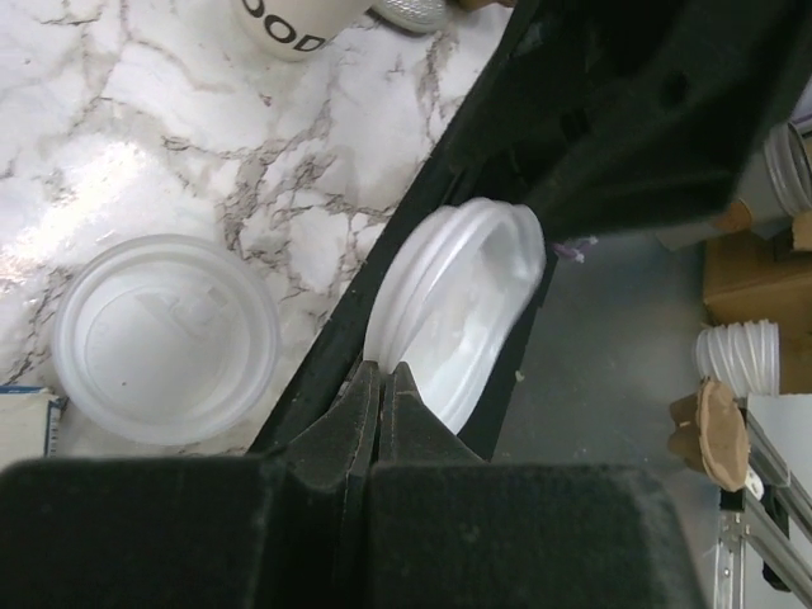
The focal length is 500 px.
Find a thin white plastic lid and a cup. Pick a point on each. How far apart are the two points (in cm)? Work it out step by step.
Thin white plastic lid: at (165, 345), depth ≈ 22.4 cm
Cup: at (292, 28), depth ≈ 28.7 cm
Gap in the image plane ≈ 18.5 cm
Depth gap = 28.7 - 22.4 = 6.3 cm
Distance = sqrt(gap in the image plane^2 + depth gap^2) = sqrt(18.5^2 + 6.3^2) = 19.5 cm
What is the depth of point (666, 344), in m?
0.59
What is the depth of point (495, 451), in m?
0.36
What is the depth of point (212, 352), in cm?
23.4
